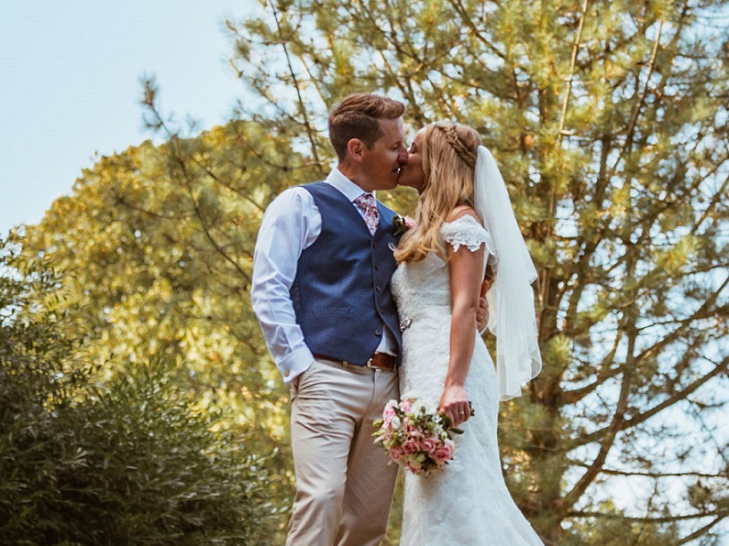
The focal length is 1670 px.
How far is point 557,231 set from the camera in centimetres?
1092

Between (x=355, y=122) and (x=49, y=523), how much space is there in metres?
3.19

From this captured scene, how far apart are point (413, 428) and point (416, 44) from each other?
6.71 m

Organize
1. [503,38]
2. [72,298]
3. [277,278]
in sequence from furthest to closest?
[72,298] > [503,38] > [277,278]

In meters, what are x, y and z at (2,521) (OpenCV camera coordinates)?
(-1.74, 1.19, 8.08)

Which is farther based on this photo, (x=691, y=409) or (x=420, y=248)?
(x=691, y=409)

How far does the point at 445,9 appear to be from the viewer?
1179 cm

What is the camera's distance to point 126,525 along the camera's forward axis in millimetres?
8476

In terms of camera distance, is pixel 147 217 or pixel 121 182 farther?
pixel 121 182

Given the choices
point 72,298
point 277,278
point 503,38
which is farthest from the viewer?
point 72,298

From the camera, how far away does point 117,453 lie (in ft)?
28.5

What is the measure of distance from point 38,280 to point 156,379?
2.85 ft

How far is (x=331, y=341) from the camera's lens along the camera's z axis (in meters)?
5.72

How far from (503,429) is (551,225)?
4.47 ft

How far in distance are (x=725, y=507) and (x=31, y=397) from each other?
15.5 ft

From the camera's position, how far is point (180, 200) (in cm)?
1183

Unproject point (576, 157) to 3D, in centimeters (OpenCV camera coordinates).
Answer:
(134, -73, 1048)

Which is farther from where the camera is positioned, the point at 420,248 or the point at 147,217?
the point at 147,217

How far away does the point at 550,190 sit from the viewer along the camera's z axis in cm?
1098

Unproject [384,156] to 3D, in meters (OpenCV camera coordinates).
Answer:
(0.07, -0.42, 6.00)

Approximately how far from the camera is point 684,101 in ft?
36.9

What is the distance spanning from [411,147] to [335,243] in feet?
1.67

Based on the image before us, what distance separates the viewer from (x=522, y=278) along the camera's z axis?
6281mm
